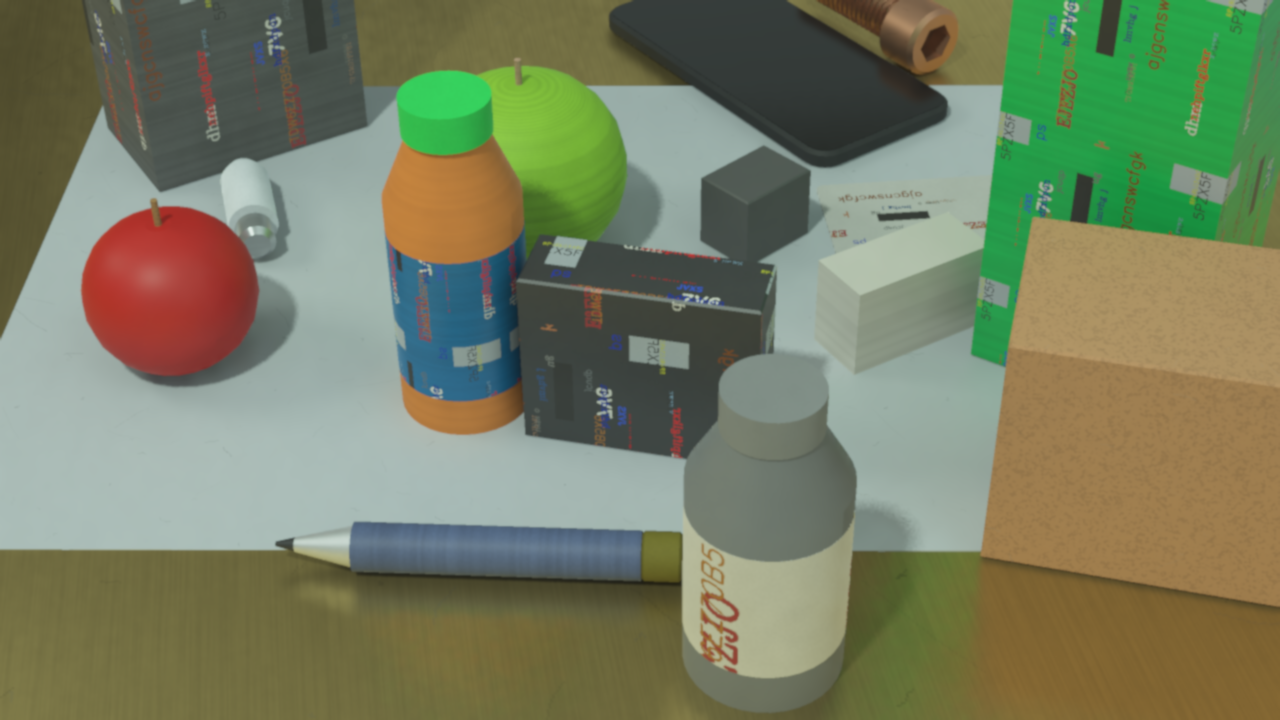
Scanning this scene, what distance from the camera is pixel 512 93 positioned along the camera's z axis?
0.72m

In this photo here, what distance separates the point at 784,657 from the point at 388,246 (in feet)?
0.63

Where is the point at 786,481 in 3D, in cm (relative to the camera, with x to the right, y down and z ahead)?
(4.0, 3.3, 53.6)

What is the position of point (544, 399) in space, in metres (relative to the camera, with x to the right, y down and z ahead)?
(-0.032, 0.013, 0.670)

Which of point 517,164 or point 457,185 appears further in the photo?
point 517,164

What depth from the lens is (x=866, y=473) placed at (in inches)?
26.20

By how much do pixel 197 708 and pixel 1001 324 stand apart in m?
0.30

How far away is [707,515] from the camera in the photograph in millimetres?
545

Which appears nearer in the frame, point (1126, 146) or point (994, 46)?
point (1126, 146)

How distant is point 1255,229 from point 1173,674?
17.4cm

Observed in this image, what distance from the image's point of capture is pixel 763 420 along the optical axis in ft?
1.73

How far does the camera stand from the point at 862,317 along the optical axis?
0.69m

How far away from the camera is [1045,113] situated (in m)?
0.64

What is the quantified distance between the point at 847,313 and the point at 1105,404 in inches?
5.24

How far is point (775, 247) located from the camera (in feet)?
2.51

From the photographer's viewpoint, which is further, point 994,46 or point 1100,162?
point 994,46

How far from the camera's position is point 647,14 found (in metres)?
0.90
